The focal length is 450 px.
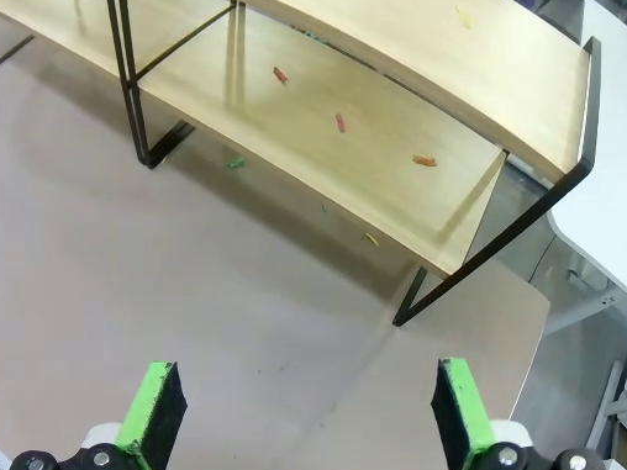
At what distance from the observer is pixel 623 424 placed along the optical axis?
49.01 inches

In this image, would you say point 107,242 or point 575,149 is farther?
point 107,242

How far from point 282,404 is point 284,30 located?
0.46 metres

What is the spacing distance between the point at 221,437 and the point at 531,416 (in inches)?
46.82

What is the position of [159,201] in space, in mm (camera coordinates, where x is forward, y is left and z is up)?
(569, 203, 45)

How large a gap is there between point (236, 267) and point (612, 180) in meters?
0.72

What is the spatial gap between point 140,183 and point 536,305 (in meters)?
0.59

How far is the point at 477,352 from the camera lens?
553 mm

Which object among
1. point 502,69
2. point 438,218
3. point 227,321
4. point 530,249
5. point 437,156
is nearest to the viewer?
point 502,69

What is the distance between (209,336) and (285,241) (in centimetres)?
15.7

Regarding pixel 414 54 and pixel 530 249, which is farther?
pixel 530 249

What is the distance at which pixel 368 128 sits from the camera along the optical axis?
475mm

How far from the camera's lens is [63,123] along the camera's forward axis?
0.60m

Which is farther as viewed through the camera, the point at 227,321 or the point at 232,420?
the point at 227,321

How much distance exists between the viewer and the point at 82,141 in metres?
0.59

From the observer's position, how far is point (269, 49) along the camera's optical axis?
0.51m

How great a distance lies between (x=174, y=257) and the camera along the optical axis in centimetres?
54.0

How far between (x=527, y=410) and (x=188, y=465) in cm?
121.1

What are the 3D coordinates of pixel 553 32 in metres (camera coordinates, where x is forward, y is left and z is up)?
(0.339, -0.219, 0.186)

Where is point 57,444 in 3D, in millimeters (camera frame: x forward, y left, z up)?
(414, 293, -239)

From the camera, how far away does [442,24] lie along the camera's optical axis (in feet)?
0.99

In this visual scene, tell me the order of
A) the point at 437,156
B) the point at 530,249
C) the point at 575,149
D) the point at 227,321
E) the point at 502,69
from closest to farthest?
the point at 575,149 → the point at 502,69 → the point at 437,156 → the point at 227,321 → the point at 530,249

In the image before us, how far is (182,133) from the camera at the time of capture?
24.46 inches
